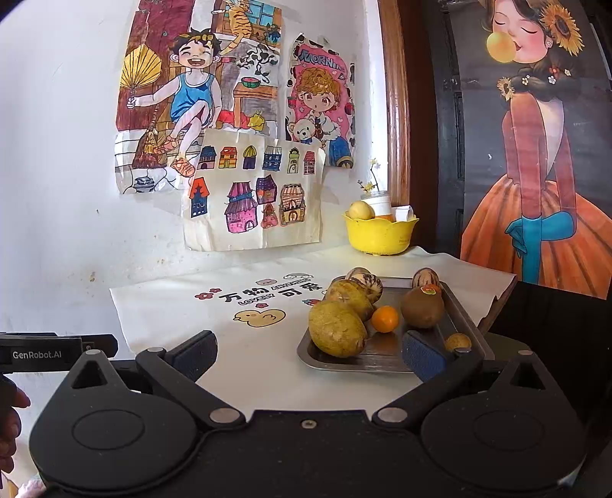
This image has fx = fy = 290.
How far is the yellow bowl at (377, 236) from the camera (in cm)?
77.0
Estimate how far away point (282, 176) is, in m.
0.67
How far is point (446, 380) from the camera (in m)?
0.07
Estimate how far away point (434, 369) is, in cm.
9.0
